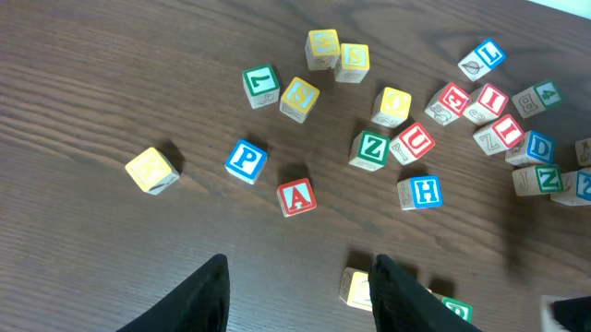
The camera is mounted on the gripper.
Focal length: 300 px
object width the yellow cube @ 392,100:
1.5 inches
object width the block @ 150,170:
1.3 inches
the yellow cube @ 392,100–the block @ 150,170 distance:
9.6 inches
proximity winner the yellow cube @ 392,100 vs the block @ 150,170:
the block
